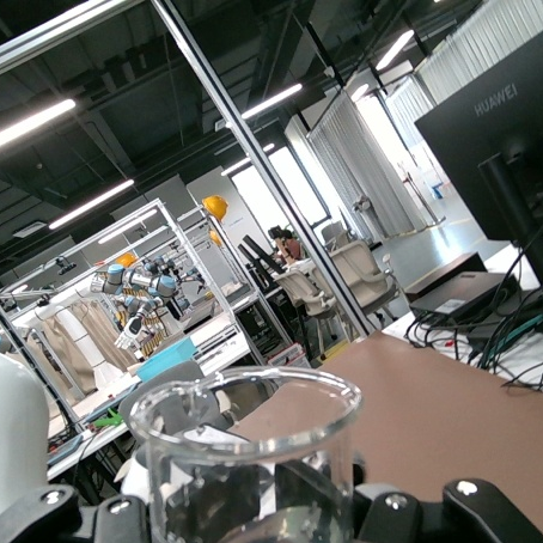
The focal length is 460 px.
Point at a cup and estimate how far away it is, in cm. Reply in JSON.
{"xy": [251, 453], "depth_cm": 9.1}
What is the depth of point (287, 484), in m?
0.095
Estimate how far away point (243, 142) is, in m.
1.271
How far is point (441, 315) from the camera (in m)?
1.077
